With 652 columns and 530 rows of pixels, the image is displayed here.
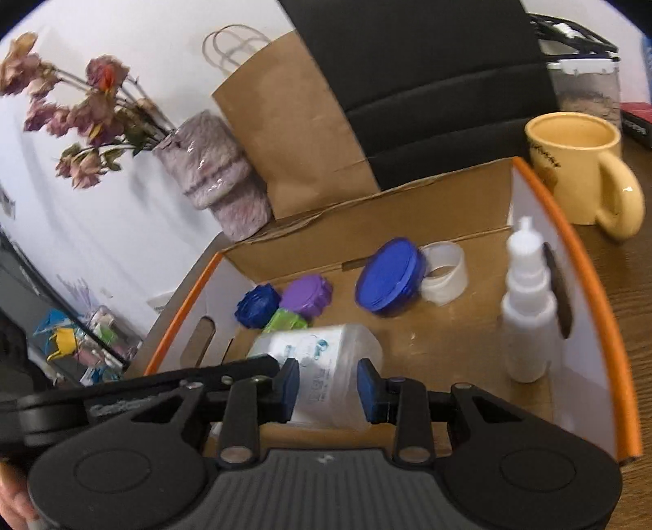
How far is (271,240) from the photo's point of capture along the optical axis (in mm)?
318

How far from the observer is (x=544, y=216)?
0.149 m

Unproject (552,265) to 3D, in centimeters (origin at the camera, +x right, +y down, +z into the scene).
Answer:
(13.5, -1.7, 14.5)

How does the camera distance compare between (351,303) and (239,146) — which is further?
(239,146)

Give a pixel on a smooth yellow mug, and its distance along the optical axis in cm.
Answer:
[571,171], 16.7 cm

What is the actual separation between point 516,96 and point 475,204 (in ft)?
0.517

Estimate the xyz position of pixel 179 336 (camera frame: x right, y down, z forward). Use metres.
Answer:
(-0.148, 0.043, 0.276)

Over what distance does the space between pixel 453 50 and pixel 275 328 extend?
0.334 m

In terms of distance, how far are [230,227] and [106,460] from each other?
52.5cm

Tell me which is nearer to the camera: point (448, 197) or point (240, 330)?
point (448, 197)

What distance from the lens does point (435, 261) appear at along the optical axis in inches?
8.91

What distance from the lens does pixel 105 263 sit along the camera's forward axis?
1.055m

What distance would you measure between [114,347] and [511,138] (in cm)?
195.6

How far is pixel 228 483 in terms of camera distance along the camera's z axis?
0.046 m

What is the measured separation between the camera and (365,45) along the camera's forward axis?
0.803 ft

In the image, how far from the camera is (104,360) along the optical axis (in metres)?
1.616

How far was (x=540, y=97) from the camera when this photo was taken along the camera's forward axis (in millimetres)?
212

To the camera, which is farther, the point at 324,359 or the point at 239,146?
the point at 239,146
